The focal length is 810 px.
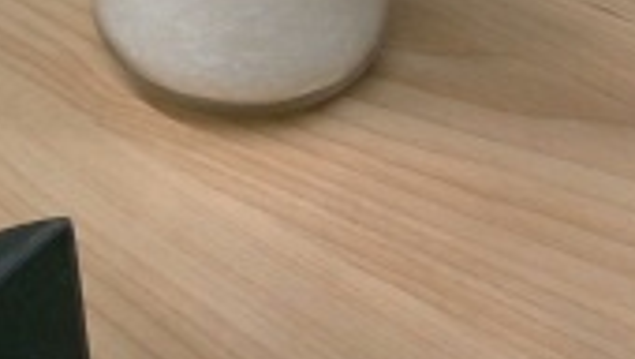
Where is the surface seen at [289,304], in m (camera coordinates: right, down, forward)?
(-0.004, 0.020, 0.129)

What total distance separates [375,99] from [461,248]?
42 millimetres

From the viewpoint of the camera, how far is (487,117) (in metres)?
0.165

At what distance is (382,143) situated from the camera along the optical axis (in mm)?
157

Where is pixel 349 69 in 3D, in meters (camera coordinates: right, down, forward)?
(0.007, -0.021, 0.156)

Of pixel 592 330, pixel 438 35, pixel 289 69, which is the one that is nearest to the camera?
pixel 592 330

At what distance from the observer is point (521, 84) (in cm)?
17.4

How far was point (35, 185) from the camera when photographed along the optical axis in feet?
0.477

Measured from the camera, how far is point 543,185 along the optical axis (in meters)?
0.152

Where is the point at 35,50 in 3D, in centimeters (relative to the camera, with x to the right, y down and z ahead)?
(-5.7, -2.6, 17.2)

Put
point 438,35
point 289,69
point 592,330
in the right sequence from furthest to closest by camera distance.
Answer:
1. point 438,35
2. point 289,69
3. point 592,330

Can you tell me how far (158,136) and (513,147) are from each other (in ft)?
0.225

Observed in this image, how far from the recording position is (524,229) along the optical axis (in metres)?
0.143

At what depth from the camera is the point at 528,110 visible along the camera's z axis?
0.168 metres

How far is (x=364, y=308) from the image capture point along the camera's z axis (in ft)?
0.424

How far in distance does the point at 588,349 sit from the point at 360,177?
0.051 m

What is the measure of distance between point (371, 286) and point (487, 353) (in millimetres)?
22

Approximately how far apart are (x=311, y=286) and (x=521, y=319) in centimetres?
3.4

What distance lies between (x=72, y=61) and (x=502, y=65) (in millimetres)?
91

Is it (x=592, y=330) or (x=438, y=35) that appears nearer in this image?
(x=592, y=330)

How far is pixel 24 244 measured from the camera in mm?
78

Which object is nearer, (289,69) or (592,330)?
(592,330)
